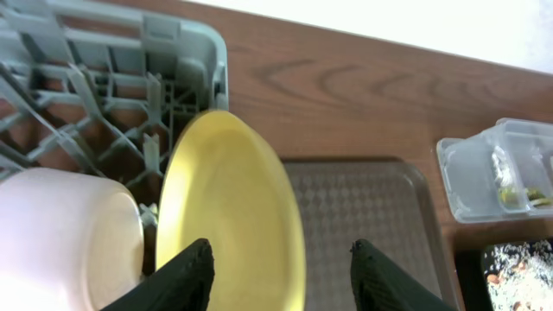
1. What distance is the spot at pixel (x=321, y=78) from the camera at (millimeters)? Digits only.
421
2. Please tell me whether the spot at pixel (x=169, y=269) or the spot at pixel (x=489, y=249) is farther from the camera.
spot at pixel (x=489, y=249)
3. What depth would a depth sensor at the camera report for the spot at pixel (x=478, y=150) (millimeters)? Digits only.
496
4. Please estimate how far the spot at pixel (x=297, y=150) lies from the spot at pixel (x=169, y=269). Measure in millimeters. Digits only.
303
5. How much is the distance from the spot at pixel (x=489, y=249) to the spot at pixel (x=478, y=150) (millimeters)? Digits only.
168
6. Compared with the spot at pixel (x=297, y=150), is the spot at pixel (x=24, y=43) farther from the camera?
no
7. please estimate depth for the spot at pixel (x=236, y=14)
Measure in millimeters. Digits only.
397
